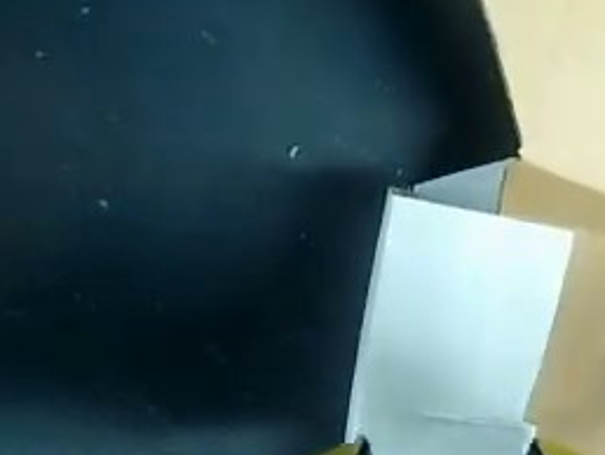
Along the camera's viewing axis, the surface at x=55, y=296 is 11.3 cm out.
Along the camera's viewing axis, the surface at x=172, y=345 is 12.5 cm out.
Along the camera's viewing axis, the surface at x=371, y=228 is 13.9 cm out.
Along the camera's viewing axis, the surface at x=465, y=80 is 14.1 cm out.
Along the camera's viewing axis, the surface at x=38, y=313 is 11.2 cm out.
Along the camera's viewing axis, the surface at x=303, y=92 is 12.7 cm out.
